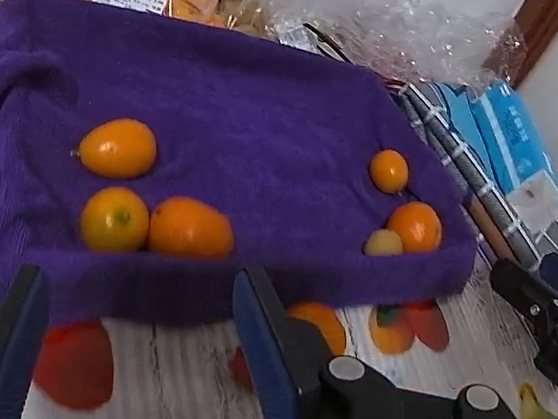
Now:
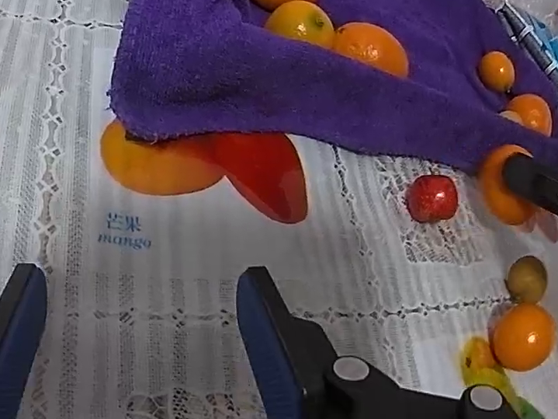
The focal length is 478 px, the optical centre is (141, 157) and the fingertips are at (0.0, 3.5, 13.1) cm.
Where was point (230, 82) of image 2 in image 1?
[21, 304]
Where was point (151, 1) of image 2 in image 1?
out of view
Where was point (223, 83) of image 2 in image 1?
[13, 307]
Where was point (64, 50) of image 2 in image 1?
out of view
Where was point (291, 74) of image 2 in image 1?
[80, 289]
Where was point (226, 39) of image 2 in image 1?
[8, 272]
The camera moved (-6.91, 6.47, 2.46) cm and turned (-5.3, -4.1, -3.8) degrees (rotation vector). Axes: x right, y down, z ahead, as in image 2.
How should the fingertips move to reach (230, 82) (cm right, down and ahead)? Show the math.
In image 1: (21, 304)
Lens distortion: small
Corrected for the turn = (21, 304) rotated by (5.3, 4.1, 3.8) degrees = (51, 248)
Shift in x = 51 − 230 = -179 px
Pixels from centre = 51 − 141 = -90 px
Depth = (focal length × move right − pixels from centre × move ahead) ÷ shift = (478 × (-6.91) − (-90) × 2.46) ÷ (-179) = (-3302.98 − (-221.4)) ÷ (-179) = -3081.58 ÷ (-179) = 17.2 cm
Right of the camera = (x − centre x) × depth ÷ focal length = (230 − 141) × 17.2 ÷ 478 = 3.2 cm
Down from the camera = (y − centre y) × depth ÷ focal length = (82 − 157) × 17.2 ÷ 478 = -2.7 cm
From the fingertips = (right, down, depth) − fingertips = (3.2, -2.7, 17.2) − (0.0, 3.5, 13.1) = (3.2, -6.2, 4.1) cm
If I closed now, would that point be between the fingertips? no
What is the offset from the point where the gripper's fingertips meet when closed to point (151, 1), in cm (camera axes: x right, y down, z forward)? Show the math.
In image 1: out of view, so can't triangulate
Estimated depth ≈ 15.6 cm
Right of the camera ≈ 0.3 cm
Down from the camera ≈ -5.3 cm
From the fingertips = (right, down, depth) − fingertips = (0.3, -5.3, 15.6) − (0.0, 3.5, 13.1) = (0.3, -8.8, 2.5) cm
If I closed now, would that point be between the fingertips? no
